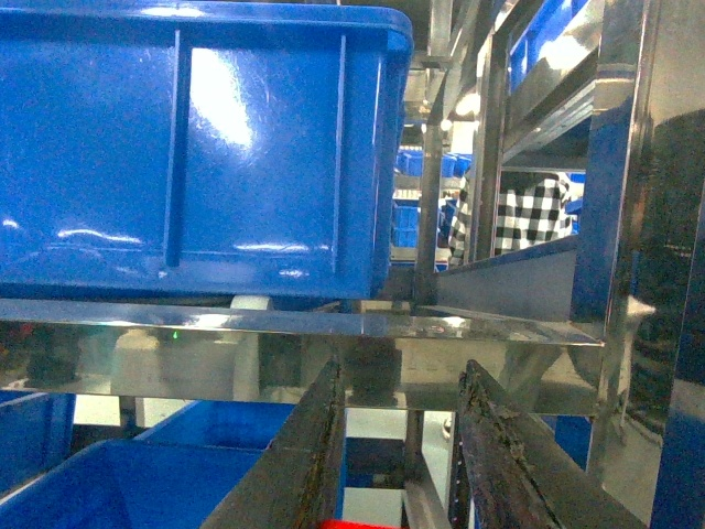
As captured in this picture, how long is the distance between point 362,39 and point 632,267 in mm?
190

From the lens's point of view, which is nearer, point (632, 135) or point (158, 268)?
point (632, 135)

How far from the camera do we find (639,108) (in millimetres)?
192

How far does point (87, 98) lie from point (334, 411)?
27.2 cm

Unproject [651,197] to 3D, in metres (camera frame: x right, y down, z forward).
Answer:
(0.131, -0.035, 0.197)

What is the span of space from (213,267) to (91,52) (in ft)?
0.474

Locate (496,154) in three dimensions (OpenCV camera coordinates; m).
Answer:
(0.256, -0.227, 0.827)

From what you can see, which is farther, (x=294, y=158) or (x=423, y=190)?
(x=423, y=190)

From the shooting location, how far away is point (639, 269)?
8.00 inches

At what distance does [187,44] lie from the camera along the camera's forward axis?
25.9cm

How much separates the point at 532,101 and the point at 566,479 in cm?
78.3

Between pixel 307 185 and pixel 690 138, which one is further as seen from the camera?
pixel 307 185

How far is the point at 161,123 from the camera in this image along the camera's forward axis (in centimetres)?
26.0

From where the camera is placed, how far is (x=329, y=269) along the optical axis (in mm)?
266

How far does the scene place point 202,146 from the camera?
0.263m

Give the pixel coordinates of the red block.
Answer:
(353, 528)

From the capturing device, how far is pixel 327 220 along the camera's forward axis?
265 millimetres

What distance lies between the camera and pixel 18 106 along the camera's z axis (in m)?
0.262
